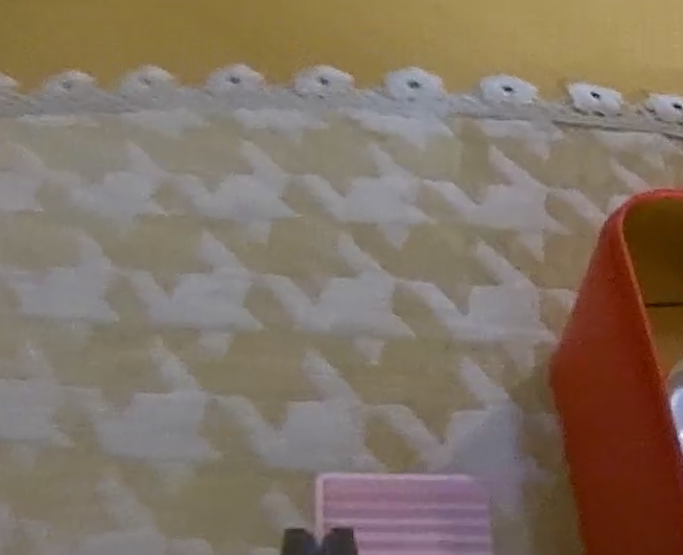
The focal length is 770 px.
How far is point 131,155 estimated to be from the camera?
27.6cm

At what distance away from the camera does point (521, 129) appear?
0.279m

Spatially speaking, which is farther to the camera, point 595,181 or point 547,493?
point 595,181

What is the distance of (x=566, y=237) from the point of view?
249mm

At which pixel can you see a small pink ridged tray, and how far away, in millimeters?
[406, 530], 151 millimeters

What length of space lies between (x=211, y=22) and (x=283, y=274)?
0.143 m

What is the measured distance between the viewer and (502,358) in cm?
22.2

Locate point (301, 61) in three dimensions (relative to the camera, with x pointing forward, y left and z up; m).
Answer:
(0.304, 0.016, 0.087)

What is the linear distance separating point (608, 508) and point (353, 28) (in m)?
0.224

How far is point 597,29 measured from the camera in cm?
31.7

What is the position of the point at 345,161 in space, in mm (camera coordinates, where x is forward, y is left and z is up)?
(270, -1, 41)

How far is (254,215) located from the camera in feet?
0.841

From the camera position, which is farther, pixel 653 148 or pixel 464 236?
pixel 653 148

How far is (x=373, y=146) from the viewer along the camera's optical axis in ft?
0.899

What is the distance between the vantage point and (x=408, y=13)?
12.75 inches

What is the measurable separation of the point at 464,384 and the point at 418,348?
0.017 metres

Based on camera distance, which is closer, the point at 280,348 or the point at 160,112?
the point at 280,348

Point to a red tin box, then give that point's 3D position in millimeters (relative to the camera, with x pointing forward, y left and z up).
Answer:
[636, 436], at (155, -63, -33)

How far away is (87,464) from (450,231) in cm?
13.4
